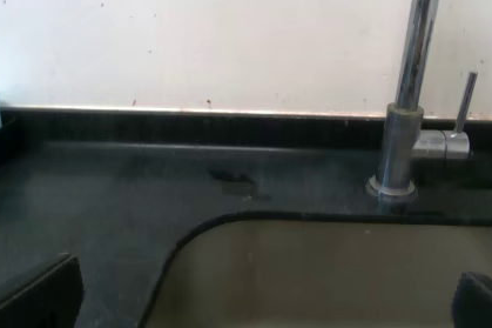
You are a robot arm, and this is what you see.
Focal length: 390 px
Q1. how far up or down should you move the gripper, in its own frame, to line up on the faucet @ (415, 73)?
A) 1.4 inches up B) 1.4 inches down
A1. B)

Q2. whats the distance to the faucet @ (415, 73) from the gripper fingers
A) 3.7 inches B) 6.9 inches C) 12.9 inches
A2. C)

